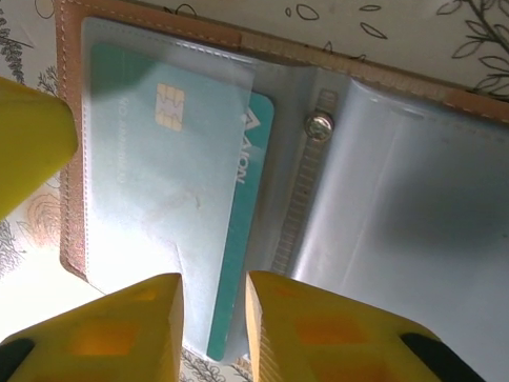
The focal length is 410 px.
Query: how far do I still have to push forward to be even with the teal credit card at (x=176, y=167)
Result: Something like 2.3 centimeters.
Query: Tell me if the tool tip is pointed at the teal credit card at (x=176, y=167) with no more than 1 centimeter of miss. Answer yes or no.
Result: no
